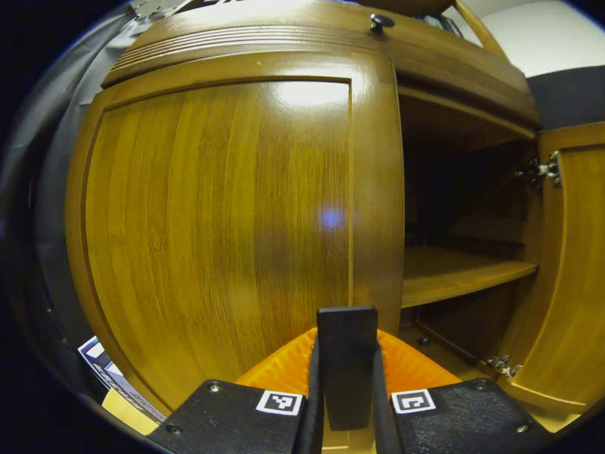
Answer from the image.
what is distance of the dark handle located at [346, 346] to the camera
Use centimetres. Digits only.
9.9
what is distance of point [244, 190] to the camera
Use centimetres. Digits only.
13.8
what is distance of point [234, 199] to the camera
Use centimetres. Digits only.
13.8
what is distance of point [469, 374] to the camera
Use centimetres. Digits only.
29.0
what is distance of point [411, 94] to the camera
Use centimetres. Digits only.
16.5
what is distance of point [353, 179] to the camera
Use centimetres. Digits only.
14.0
